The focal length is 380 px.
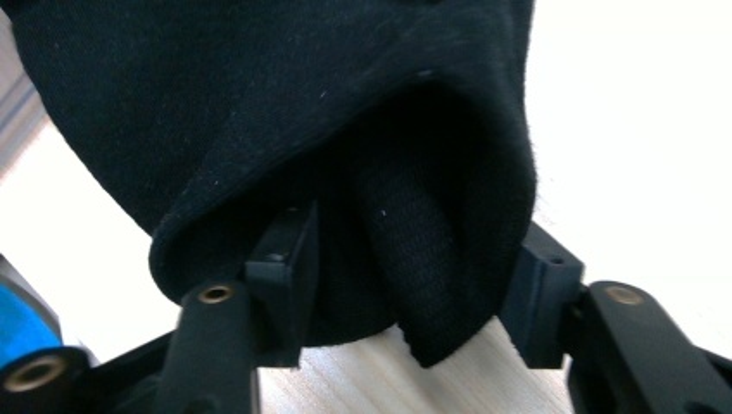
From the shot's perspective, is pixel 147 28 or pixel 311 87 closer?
pixel 311 87

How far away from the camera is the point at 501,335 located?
0.11m

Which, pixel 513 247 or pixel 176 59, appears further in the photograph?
pixel 176 59

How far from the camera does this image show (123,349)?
125 mm

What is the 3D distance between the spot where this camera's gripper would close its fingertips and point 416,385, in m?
0.05

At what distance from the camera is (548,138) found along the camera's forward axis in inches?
4.34

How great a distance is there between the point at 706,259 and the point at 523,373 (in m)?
0.06

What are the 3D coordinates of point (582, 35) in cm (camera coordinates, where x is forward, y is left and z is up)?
(10.9, -6.4, 5.0)

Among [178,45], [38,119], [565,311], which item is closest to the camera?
[565,311]

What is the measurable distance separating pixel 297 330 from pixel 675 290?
10.7cm

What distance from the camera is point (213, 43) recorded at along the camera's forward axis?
9.6cm

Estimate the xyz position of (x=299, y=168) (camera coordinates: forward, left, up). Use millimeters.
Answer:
(89, 16, 9)

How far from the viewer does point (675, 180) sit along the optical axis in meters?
0.11

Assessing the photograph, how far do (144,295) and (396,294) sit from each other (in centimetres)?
9.0

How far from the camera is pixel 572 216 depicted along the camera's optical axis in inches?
4.31

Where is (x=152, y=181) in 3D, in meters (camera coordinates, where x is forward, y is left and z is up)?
(0.097, 0.055, 0.006)

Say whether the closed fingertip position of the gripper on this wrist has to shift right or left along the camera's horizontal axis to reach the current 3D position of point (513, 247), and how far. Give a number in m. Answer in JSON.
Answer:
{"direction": "right", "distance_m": 0.021}

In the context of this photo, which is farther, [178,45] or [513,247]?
[178,45]

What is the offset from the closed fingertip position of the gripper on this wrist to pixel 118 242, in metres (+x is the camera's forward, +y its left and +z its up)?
(0.012, 0.091, -0.006)

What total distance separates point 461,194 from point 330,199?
0.03 m

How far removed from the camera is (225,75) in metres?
0.10

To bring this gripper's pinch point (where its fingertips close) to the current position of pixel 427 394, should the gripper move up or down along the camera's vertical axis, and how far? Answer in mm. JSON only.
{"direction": "down", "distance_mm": 51}

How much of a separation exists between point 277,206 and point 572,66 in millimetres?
94

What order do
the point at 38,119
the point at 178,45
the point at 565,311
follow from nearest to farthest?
the point at 565,311
the point at 178,45
the point at 38,119

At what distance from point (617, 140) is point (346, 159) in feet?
0.27

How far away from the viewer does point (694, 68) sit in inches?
4.17

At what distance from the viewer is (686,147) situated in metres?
0.11
